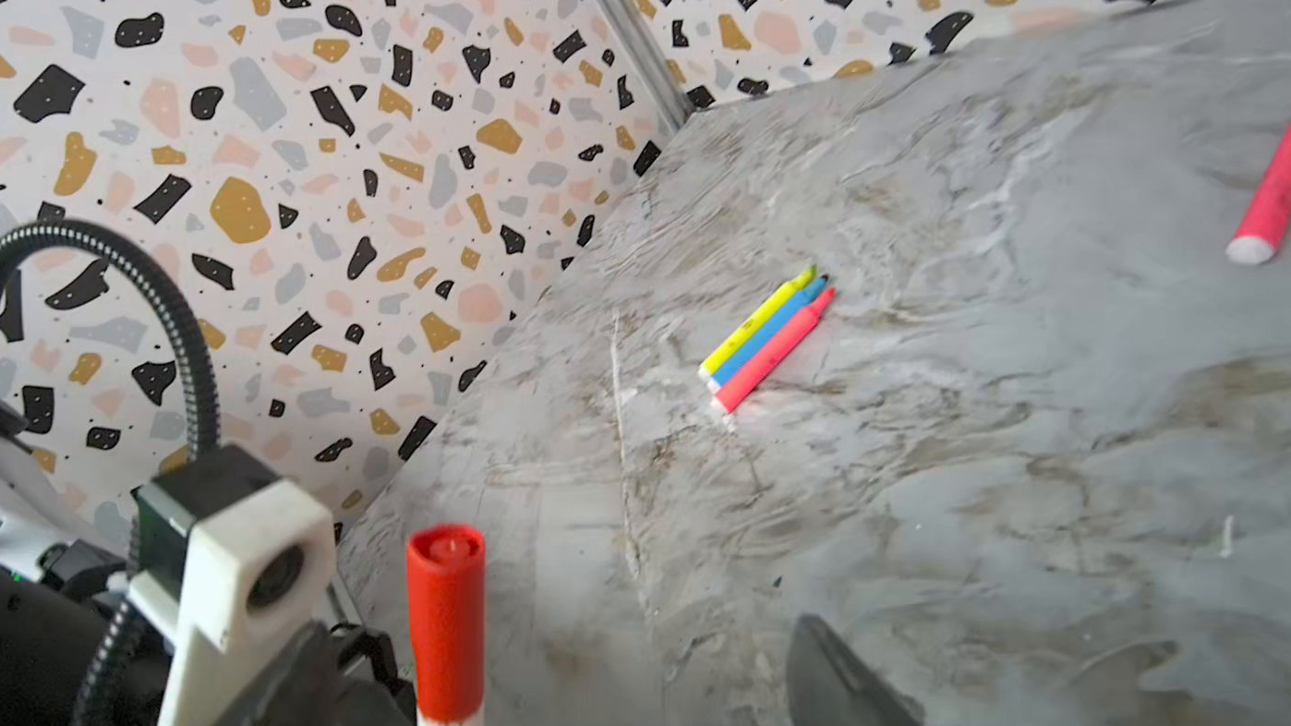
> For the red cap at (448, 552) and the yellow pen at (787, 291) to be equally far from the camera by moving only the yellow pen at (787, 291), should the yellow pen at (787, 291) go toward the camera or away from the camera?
toward the camera
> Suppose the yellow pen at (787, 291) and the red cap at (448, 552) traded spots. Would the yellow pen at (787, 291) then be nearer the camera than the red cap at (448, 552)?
yes
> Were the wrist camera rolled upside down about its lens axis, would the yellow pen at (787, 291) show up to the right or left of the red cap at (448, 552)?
left
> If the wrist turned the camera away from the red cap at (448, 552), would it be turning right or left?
right
